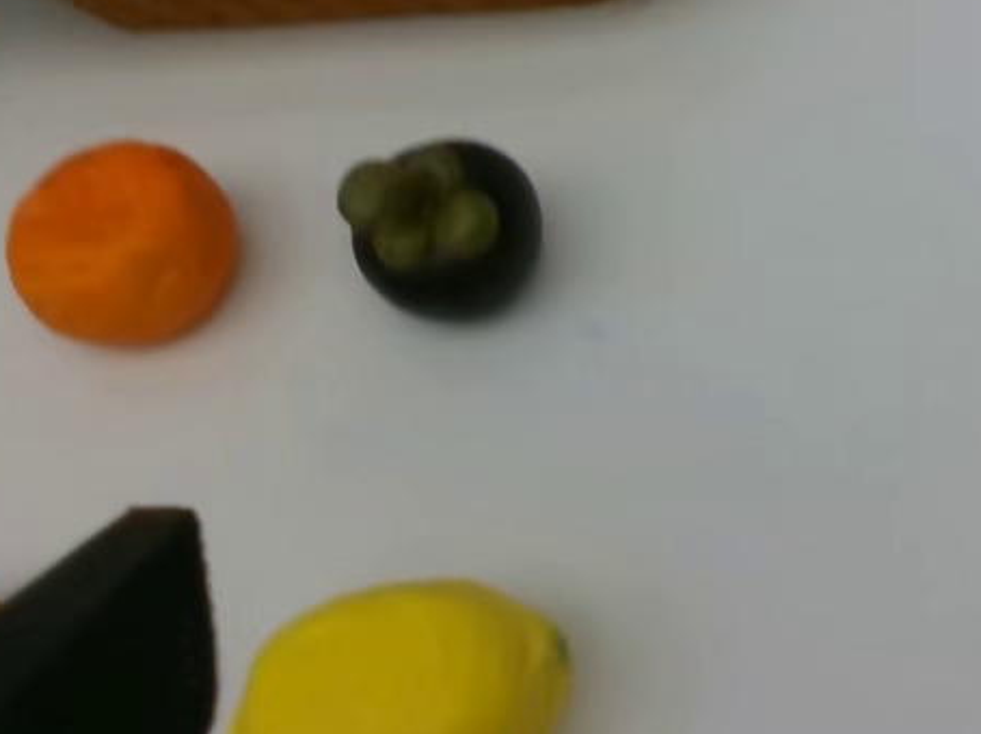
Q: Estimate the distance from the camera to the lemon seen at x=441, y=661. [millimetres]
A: 314
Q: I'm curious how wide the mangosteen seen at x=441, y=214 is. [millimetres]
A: 60
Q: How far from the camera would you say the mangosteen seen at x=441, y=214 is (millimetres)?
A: 401
